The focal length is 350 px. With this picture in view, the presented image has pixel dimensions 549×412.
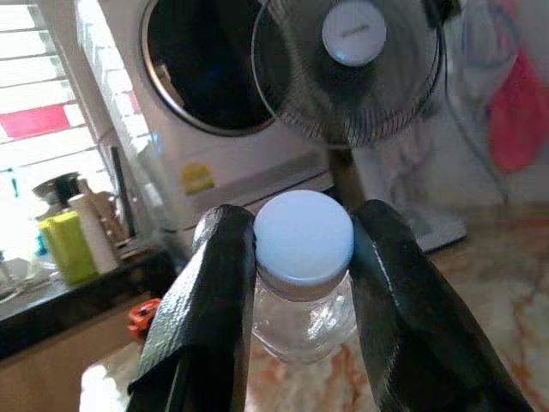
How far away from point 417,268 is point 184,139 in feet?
2.878

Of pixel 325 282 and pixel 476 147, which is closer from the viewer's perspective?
pixel 325 282

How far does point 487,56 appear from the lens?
2.357ft

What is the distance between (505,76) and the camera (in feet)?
2.313

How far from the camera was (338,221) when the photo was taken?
92 mm

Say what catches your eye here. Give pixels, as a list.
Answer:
- clear plastic bottle (304,323)

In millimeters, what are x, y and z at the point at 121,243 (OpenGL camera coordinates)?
(-477, -116, -1060)

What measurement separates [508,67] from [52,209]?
1368mm

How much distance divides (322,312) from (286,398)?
321mm

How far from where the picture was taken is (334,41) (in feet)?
1.766

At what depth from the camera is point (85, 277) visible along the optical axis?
102.7 cm

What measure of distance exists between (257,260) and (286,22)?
56.7 centimetres

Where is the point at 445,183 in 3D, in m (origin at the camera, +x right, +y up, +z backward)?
(0.418, 0.055, -0.866)

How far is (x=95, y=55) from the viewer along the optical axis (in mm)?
999

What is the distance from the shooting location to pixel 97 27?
35.63 inches

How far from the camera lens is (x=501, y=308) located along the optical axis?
42.7 centimetres

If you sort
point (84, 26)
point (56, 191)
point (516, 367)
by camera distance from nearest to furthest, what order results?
point (516, 367) → point (84, 26) → point (56, 191)

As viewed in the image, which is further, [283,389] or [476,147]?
[476,147]
